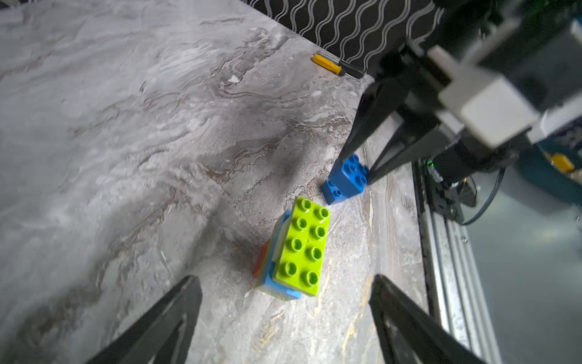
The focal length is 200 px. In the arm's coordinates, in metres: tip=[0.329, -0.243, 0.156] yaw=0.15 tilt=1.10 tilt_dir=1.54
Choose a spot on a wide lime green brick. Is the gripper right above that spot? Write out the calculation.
Wide lime green brick: at (300, 251)
Going straight down, the gripper lands at: (237, 306)
Error right in the image ≈ 0.024 m
Error up in the image ≈ 0.027 m
Image right, in the arm's axes = (cos(yaw), sin(yaw)) = (cos(0.15), sin(0.15)) = (0.989, 0.149)
Image up, in the arm's axes = (-sin(yaw), cos(yaw)) = (-0.149, 0.989)
Move = error right × image right + error up × image up = 0.024 × (0.989, 0.149) + 0.027 × (-0.149, 0.989) = (0.020, 0.030) m
New position = tip + move = (0.329, -0.243) + (0.020, 0.030) = (0.349, -0.213) m
Length of the move = √(0.020² + 0.030²) = 0.036 m
Lined up (within 0.02 m)? 0.036 ≥ 0.02, so no
